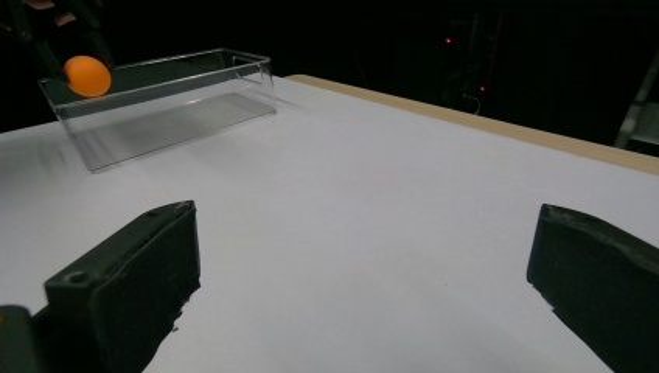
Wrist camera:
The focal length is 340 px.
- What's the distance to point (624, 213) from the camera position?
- Close to 26.6 centimeters.
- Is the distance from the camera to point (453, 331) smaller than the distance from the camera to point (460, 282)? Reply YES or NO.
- YES
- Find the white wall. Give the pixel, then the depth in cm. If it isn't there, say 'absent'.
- absent
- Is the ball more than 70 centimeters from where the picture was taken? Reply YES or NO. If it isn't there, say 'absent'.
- NO
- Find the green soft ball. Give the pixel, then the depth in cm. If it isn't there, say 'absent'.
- absent
